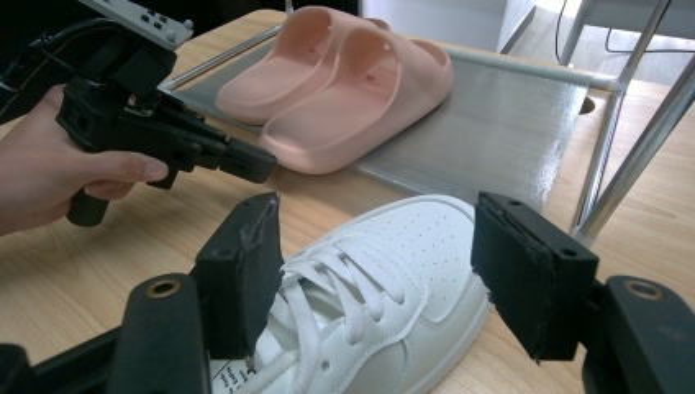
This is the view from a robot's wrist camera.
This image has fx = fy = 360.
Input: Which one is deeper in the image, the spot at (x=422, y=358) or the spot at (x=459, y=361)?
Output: the spot at (x=459, y=361)
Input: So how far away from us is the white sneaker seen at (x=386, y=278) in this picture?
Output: about 16.4 centimeters
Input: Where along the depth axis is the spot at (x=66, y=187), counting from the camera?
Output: about 22.1 centimeters
